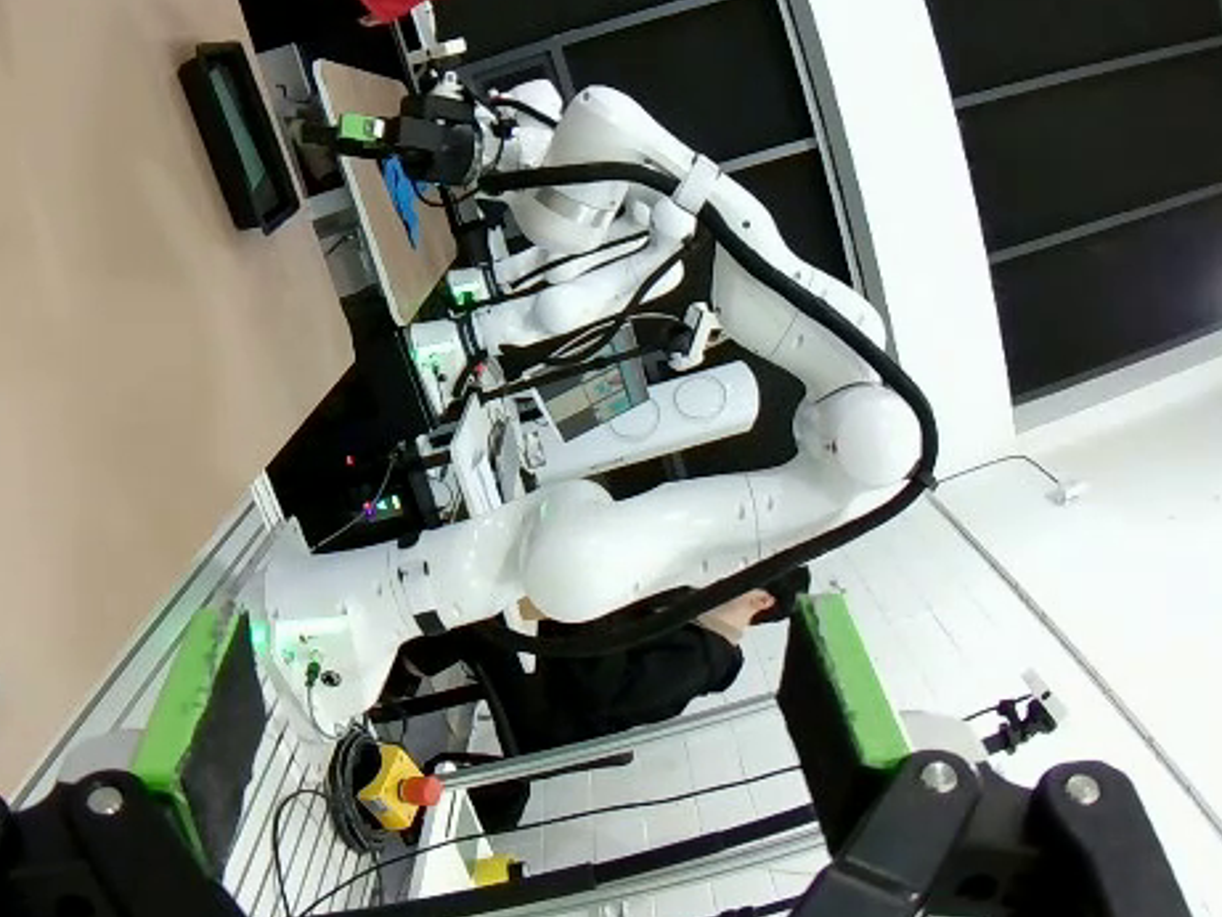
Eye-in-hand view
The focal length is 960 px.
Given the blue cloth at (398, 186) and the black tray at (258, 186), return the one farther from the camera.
blue cloth
